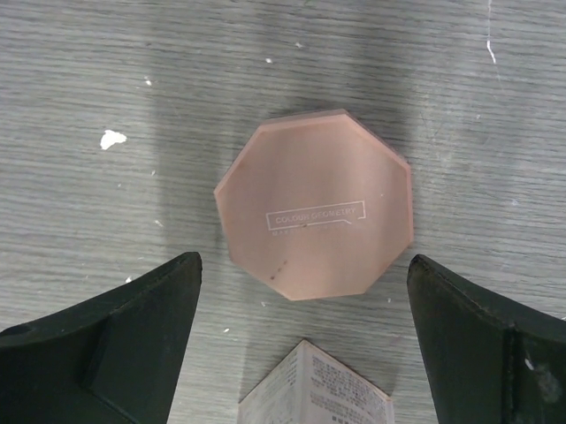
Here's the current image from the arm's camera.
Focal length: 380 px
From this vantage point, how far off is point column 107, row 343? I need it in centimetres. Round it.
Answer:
8 centimetres
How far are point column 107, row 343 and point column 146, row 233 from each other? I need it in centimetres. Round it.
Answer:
9 centimetres
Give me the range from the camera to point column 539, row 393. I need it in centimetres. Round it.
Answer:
6 centimetres
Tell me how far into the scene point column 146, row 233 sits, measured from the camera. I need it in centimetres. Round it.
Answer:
17 centimetres
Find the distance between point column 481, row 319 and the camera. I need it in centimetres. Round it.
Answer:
8 centimetres
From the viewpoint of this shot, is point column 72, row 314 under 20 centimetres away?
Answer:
Yep
